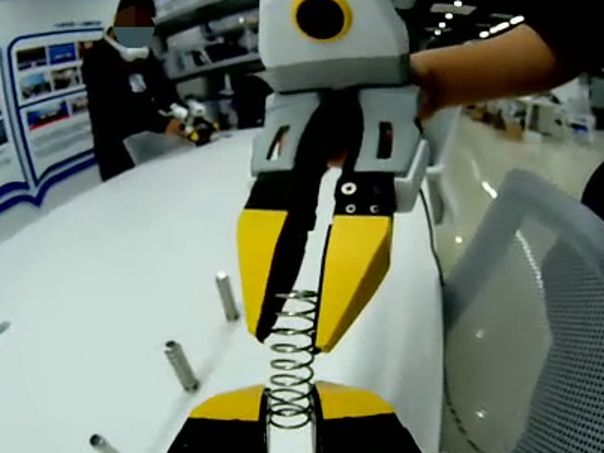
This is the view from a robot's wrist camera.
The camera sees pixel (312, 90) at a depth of 0.161 meters.
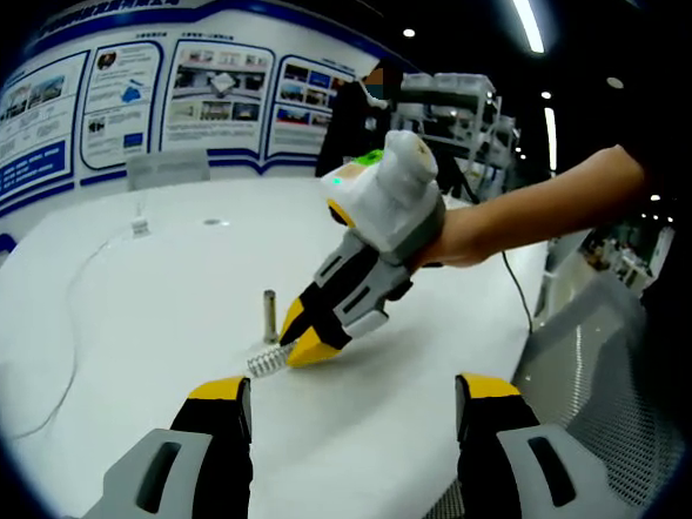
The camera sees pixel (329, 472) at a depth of 0.126 meters.
